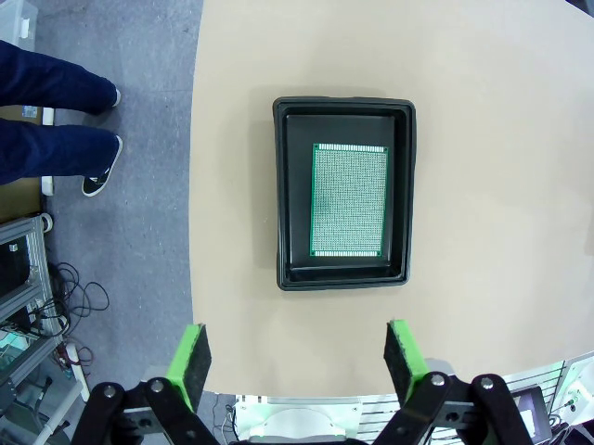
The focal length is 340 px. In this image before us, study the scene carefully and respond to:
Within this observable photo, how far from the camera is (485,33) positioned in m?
0.311

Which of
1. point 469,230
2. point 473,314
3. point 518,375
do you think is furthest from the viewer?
point 518,375

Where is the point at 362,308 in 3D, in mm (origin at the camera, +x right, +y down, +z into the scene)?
(76, 96, 378)

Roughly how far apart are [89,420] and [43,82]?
95.6cm

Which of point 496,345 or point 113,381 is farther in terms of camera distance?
point 113,381

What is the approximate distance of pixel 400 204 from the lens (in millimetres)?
333

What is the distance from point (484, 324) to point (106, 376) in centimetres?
172.2

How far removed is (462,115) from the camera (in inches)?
13.12

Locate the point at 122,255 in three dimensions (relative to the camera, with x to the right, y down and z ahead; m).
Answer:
(-0.727, 0.121, 1.250)

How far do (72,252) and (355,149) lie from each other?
140.4 centimetres

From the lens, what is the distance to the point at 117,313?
1.311 m

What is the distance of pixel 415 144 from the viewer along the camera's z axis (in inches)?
12.10

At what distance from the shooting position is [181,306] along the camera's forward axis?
1307mm

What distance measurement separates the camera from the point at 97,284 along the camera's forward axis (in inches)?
50.30

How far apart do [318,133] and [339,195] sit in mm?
68

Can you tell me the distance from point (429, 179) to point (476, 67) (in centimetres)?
15.1

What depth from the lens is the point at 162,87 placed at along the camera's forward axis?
111.5 cm

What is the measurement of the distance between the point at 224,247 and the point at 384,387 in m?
0.282

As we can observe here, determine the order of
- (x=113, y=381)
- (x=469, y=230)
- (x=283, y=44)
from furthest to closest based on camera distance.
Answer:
(x=113, y=381) → (x=469, y=230) → (x=283, y=44)

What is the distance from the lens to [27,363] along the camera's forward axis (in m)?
0.956

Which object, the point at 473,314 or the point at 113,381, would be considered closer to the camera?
the point at 473,314

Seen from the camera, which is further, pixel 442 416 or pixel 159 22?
pixel 159 22

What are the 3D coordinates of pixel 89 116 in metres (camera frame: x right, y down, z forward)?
(-0.843, -0.446, 1.119)
